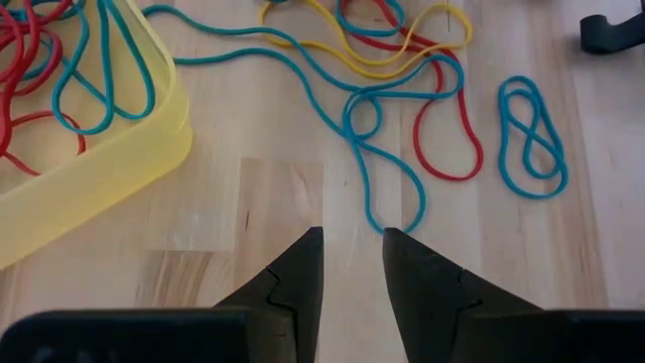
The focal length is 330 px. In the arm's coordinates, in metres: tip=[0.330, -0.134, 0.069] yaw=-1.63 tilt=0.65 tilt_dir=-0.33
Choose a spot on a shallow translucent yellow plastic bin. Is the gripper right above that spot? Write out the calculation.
Shallow translucent yellow plastic bin: pixel (50, 202)
Where the gripper would land: (322, 253)
Error right in the picture ≈ -0.103 m
Error up in the picture ≈ 0.013 m
Picture right, in the arm's axes = (cos(yaw), sin(yaw)) = (cos(-1.63), sin(-1.63)) = (-0.059, -0.998)
Picture up, in the arm's axes = (-sin(yaw), cos(yaw)) = (0.998, -0.059)
Move = error right × picture right + error up × picture up = -0.103 × (-0.059, -0.998) + 0.013 × (0.998, -0.059) = (0.019, 0.102) m
New position = tip + move = (0.330, -0.134) + (0.019, 0.102) = (0.349, -0.032) m
Distance to move = √(0.019² + 0.102²) = 0.104 m
Lined up (within 0.02 m)? 0.104 ≥ 0.02, so no
